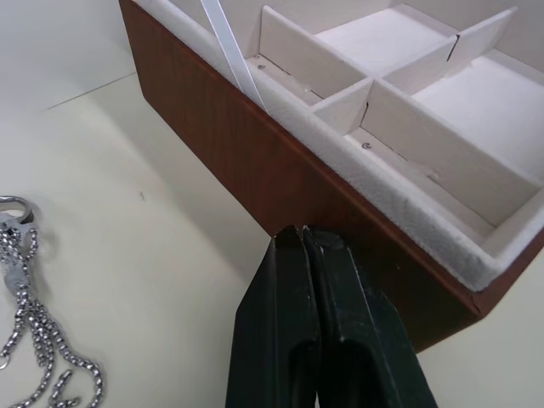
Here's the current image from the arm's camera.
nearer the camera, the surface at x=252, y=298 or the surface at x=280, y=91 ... surface at x=252, y=298
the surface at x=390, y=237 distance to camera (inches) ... 3.1
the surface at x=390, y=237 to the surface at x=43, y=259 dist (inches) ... 4.9
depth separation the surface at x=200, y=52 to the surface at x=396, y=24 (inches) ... 5.3
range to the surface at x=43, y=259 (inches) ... 4.9
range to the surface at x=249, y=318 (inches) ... 2.4
